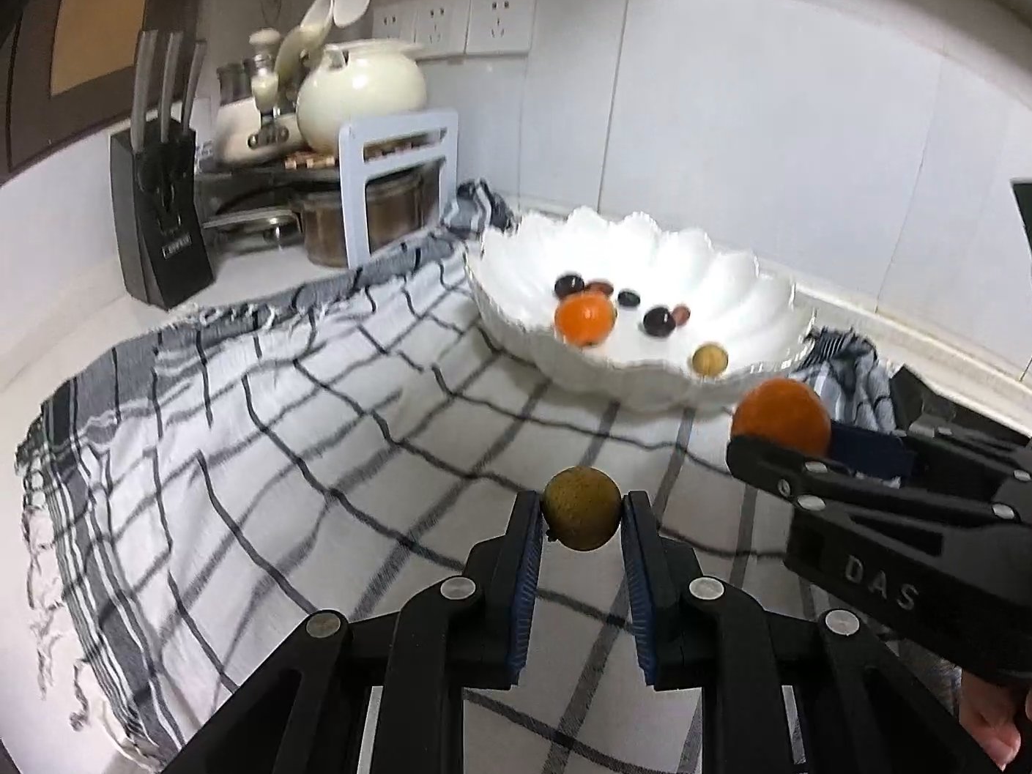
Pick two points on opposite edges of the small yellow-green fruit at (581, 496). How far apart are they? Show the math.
True size ≈ 2.3 cm
Endpoints: (581, 466), (581, 551)
Apparent size = 551 - 466 = 85 px
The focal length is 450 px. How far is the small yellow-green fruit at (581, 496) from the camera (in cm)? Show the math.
Distance = focal length × true size / apparent size = 450 × 2.3 / 85 = 12.2 cm
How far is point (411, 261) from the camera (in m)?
0.432
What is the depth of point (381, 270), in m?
0.408
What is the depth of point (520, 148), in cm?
48.5
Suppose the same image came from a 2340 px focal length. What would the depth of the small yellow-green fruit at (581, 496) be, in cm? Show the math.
Distance = focal length × true size / apparent size = 2340 × 2.3 / 85 = 63.3 cm
